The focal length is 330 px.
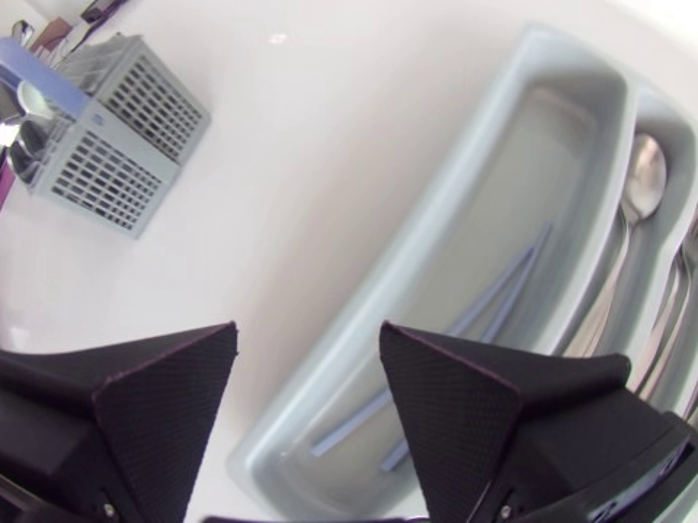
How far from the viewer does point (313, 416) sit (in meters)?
0.181

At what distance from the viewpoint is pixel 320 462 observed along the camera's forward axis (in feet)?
0.574

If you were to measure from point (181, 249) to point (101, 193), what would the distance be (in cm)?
8.8

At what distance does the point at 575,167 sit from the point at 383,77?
0.548ft

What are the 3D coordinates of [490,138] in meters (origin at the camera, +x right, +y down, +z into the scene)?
(0.086, -0.071, 0.176)

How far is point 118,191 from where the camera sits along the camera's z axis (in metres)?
0.230

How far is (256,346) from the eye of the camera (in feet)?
0.680

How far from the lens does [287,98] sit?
0.263 meters

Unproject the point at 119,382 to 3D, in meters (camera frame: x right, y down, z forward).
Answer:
(-0.039, 0.022, 0.044)

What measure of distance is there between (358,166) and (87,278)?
29.7cm

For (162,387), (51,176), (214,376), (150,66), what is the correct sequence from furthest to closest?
1. (150,66)
2. (51,176)
3. (214,376)
4. (162,387)

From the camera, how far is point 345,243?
212mm

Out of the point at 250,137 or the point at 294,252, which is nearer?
the point at 294,252

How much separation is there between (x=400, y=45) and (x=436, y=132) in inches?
4.25

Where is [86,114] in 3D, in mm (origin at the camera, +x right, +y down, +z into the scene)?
(-188, -107, 166)

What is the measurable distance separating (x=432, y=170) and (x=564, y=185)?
9.4 cm

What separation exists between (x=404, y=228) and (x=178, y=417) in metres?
0.121

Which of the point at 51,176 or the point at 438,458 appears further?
the point at 51,176

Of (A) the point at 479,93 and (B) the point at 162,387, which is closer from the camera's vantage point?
(B) the point at 162,387

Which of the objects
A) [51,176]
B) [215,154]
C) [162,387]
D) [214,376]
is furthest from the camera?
[215,154]

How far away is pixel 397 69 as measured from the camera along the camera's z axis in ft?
0.799

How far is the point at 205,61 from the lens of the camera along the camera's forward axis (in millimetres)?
317

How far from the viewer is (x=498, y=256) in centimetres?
18.4
